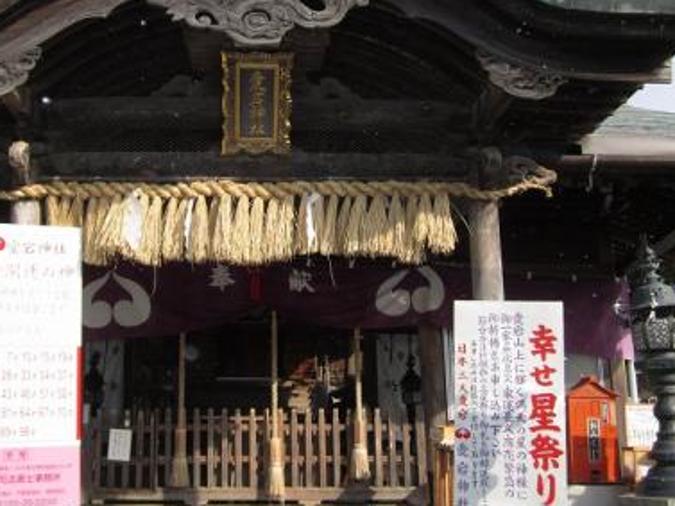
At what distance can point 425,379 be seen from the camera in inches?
411

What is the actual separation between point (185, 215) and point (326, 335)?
16.4ft

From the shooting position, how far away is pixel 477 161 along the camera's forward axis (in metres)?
8.68

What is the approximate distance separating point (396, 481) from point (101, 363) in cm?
424

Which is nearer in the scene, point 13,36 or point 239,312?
point 13,36

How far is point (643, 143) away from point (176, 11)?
4675 mm

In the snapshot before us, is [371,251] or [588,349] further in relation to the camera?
[588,349]

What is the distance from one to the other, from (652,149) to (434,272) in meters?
2.68

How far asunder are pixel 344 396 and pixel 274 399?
8.05 feet

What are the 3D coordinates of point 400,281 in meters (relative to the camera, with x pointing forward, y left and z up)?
(10.35, -0.70, -0.32)

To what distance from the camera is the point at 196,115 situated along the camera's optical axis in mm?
8492

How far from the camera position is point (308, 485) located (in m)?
10.3

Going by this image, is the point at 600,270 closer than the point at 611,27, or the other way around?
the point at 611,27

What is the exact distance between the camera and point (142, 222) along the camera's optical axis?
820 cm

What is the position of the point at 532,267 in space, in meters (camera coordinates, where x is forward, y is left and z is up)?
(10.55, -2.19, -0.15)

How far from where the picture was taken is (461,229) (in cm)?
1050

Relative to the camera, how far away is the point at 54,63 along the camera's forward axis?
26.3 ft

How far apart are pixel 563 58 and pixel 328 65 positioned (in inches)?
94.4

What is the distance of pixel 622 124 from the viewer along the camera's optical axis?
34.5ft

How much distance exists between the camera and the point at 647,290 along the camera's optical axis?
7.67m

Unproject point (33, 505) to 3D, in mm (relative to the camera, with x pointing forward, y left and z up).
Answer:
(7314, 2482, -2061)
